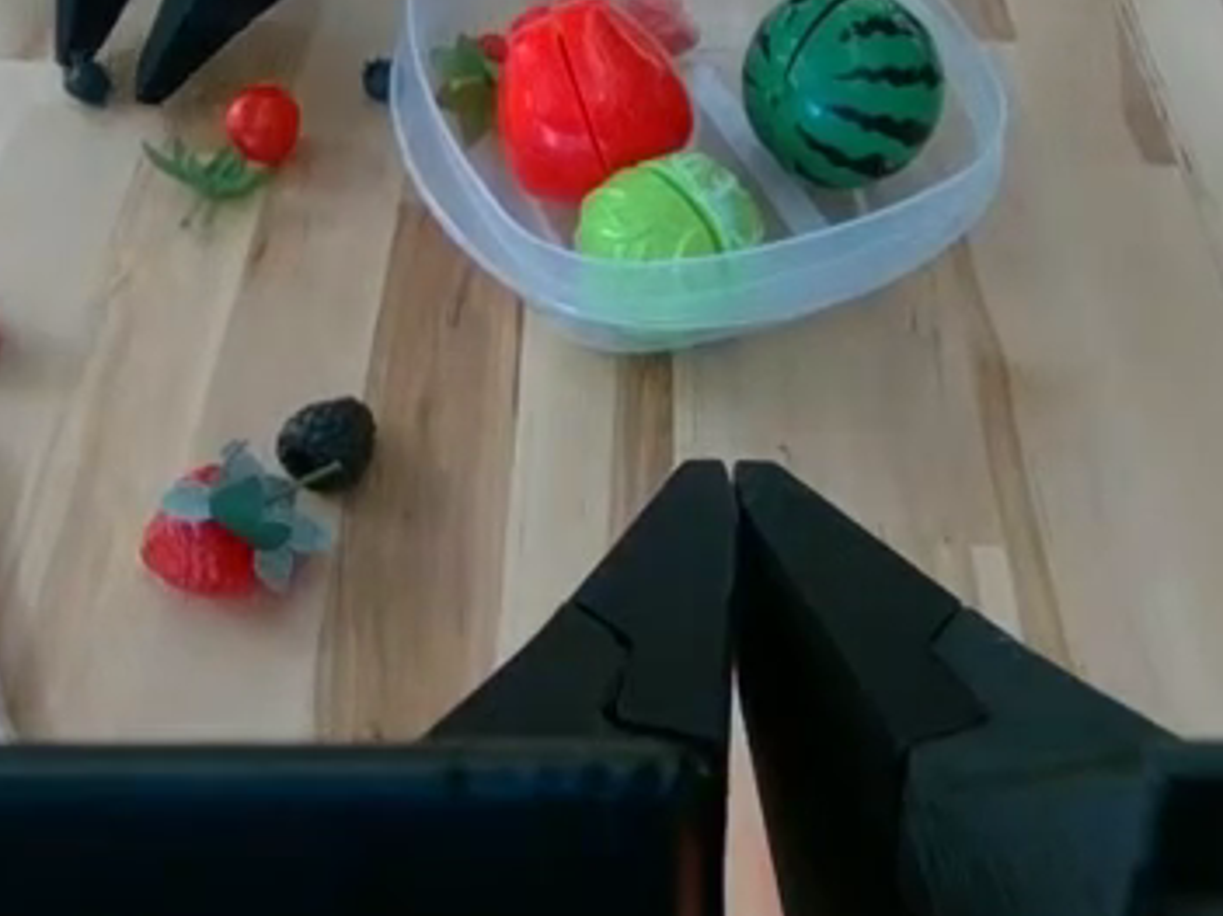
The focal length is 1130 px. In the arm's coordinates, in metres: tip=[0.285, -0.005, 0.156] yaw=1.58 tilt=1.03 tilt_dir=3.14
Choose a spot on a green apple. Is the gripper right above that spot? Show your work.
Green apple: at (670, 221)
Going straight down, the gripper lands at: (672, 914)
Gap right in the picture: about -0.001 m
Gap up in the picture: about 0.157 m
Picture right, in the arm's axes = (cos(yaw), sin(yaw)) = (cos(1.58), sin(1.58)) = (-0.009, 1.000)
Picture up, in the arm's axes = (-sin(yaw), cos(yaw)) = (-1.000, -0.009)
Move = gap right * picture right + gap up * picture up = -0.001 * (-0.009, 1.000) + 0.157 * (-1.000, -0.009) = (-0.157, -0.002) m
Goal = tip + move = (0.285, -0.005) + (-0.157, -0.002) = (0.128, -0.007) m
Distance to move = sqrt((-0.157)^2 + (-0.002)^2) = 0.157 m
Lined up (within 0.02 m)? 0.157 >= 0.02, so no
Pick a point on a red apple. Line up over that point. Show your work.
Red apple: at (587, 88)
Going straight down, the gripper lands at: (672, 914)
Gap right in the picture: about -0.025 m
Gap up in the picture: about 0.206 m
Picture right, in the arm's axes = (cos(yaw), sin(yaw)) = (cos(1.58), sin(1.58)) = (-0.009, 1.000)
Picture up, in the arm's axes = (-sin(yaw), cos(yaw)) = (-1.000, -0.009)
Move = gap right * picture right + gap up * picture up = -0.025 * (-0.009, 1.000) + 0.206 * (-1.000, -0.009) = (-0.206, -0.027) m
Goal = tip + move = (0.285, -0.005) + (-0.206, -0.027) = (0.079, -0.032) m
Distance to move = sqrt((-0.206)^2 + (-0.027)^2) = 0.208 m
Lined up to begin with (within 0.02 m)? 0.208 >= 0.02, so no
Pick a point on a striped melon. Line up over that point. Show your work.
Striped melon: at (844, 78)
Going straight down, the gripper lands at: (672, 914)
Gap right in the picture: about 0.048 m
Gap up in the picture: about 0.202 m
Picture right, in the arm's axes = (cos(yaw), sin(yaw)) = (cos(1.58), sin(1.58)) = (-0.009, 1.000)
Picture up, in the arm's axes = (-sin(yaw), cos(yaw)) = (-1.000, -0.009)
Move = gap right * picture right + gap up * picture up = 0.048 * (-0.009, 1.000) + 0.202 * (-1.000, -0.009) = (-0.202, 0.046) m
Goal = tip + move = (0.285, -0.005) + (-0.202, 0.046) = (0.083, 0.041) m
Distance to move = sqrt((-0.202)^2 + 0.046^2) = 0.207 m
Lined up to begin with (within 0.02 m)? 0.207 >= 0.02, so no
